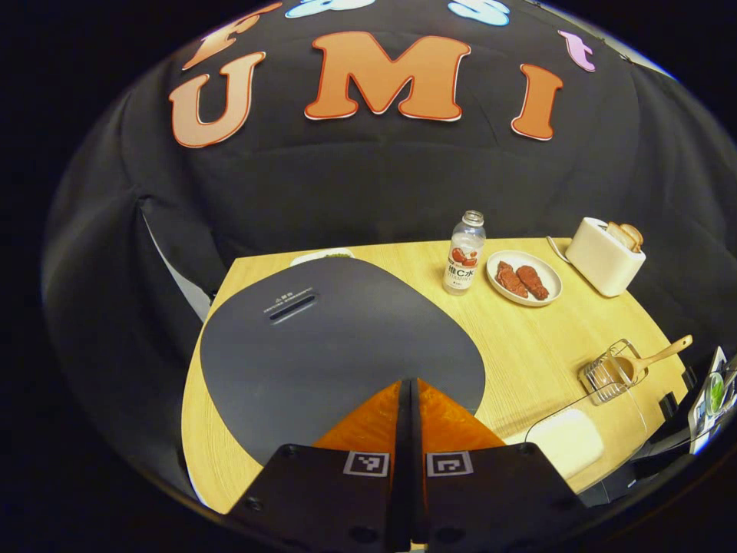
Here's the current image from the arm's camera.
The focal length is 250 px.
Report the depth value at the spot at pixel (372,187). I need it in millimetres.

573 millimetres

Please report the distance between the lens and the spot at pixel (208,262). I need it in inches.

32.2 inches

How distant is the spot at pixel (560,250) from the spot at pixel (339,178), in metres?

0.715 metres

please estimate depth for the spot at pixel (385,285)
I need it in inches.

8.3 inches

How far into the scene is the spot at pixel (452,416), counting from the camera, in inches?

3.6 inches

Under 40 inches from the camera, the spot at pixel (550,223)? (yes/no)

Yes

